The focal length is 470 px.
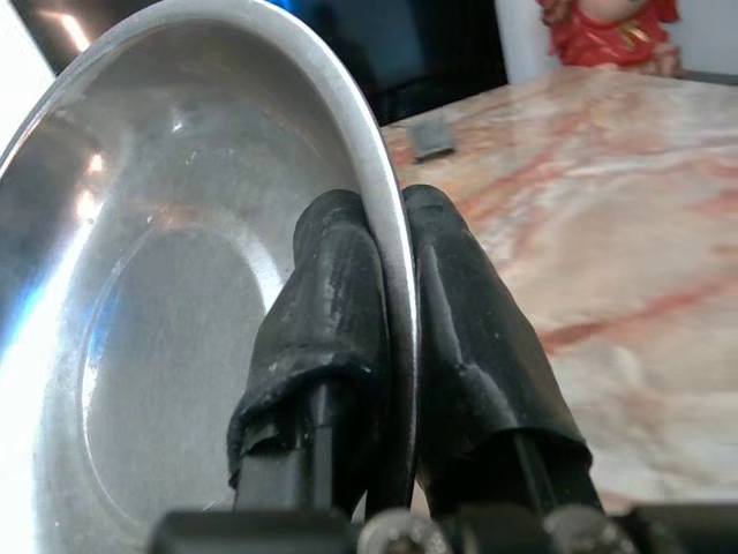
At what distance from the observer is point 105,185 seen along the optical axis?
0.546ft

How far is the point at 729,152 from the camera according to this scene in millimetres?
407

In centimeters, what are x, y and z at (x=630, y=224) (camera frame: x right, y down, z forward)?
(21.0, -3.7, 36.9)

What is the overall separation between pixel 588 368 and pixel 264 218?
0.212 meters

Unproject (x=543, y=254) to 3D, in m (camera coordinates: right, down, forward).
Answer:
(0.141, -0.013, 0.370)

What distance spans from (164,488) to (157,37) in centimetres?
12.3

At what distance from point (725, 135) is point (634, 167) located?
0.092m

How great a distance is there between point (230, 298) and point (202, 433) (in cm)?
3.5

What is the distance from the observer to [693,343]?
0.823 ft

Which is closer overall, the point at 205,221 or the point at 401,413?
the point at 401,413

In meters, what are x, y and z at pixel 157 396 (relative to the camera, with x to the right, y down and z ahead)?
(-0.061, 0.036, 0.134)

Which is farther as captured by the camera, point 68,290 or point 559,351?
point 559,351

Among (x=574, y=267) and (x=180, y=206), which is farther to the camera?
(x=574, y=267)

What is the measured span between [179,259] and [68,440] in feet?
0.237

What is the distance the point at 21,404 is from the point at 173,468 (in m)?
0.079

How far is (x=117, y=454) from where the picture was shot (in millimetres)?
140

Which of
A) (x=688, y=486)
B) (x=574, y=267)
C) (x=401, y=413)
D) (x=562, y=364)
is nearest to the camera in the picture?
(x=401, y=413)

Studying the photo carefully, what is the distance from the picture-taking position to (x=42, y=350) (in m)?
0.167

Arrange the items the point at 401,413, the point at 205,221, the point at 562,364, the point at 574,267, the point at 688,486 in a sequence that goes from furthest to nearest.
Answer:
the point at 574,267 > the point at 562,364 > the point at 688,486 > the point at 205,221 > the point at 401,413

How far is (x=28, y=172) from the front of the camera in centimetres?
16.2

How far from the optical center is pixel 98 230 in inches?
6.65

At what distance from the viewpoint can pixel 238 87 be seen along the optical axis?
12.8 centimetres

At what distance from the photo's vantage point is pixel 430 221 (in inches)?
2.94
